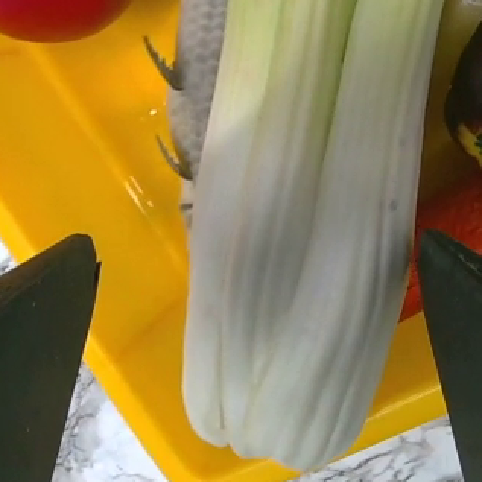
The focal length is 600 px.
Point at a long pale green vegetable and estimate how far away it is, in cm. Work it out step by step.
Pixel: (310, 157)
Edge pixels: (212, 113), (421, 138)
Apparent size = sqrt((421 - 212)**2 + (138 - 113)**2) = 210 px
Actual size ~ 5.4 cm
Distance = focal length * actual size / apparent size = 600 * 5.4 / 210 = 15.4 cm
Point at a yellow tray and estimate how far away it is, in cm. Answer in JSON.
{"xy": [43, 126], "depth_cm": 23.2}
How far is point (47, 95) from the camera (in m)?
0.24
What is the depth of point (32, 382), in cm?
11.0
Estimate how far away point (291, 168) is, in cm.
14.6
